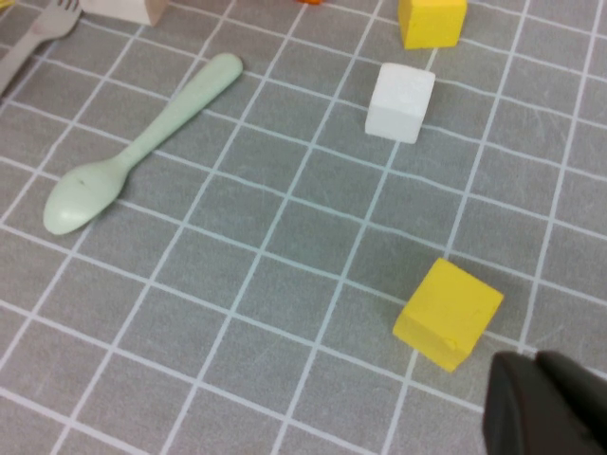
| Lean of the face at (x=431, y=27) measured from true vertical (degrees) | 1° |
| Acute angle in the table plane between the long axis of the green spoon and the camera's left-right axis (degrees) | 52° |
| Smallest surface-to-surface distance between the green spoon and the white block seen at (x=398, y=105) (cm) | 8.6 cm |
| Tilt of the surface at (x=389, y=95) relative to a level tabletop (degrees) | 6° |
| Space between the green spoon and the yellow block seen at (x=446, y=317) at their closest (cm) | 16.6 cm |
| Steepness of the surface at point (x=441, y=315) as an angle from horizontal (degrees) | 1° |
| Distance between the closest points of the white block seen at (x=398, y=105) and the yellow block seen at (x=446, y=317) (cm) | 9.2 cm |
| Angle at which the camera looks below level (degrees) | 62° |
